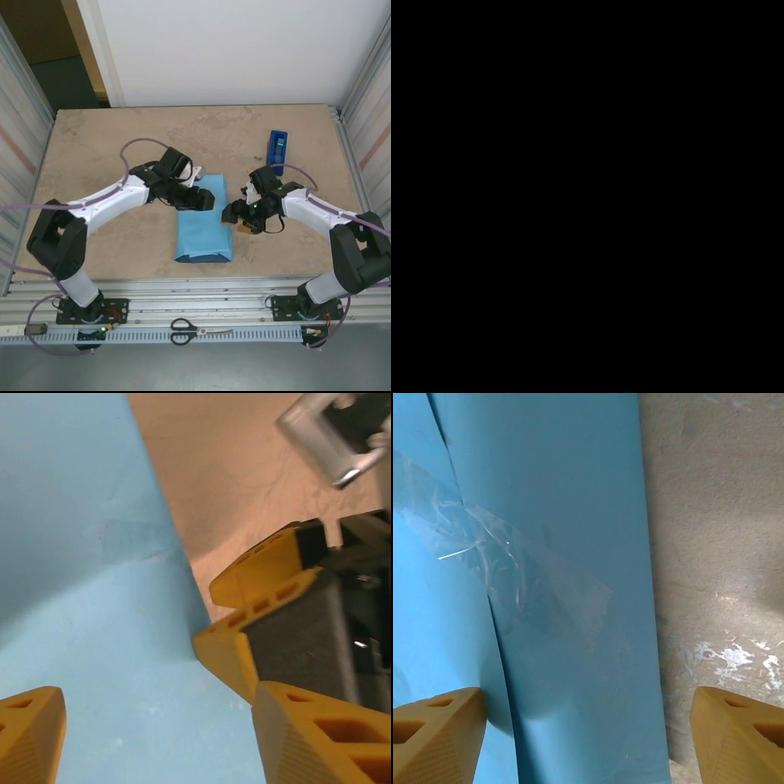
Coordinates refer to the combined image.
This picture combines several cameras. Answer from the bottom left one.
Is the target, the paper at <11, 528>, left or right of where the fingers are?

left

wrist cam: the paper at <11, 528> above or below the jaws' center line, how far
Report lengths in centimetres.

up by 3.9 centimetres

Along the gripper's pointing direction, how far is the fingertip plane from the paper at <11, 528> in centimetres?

around 3.4 centimetres

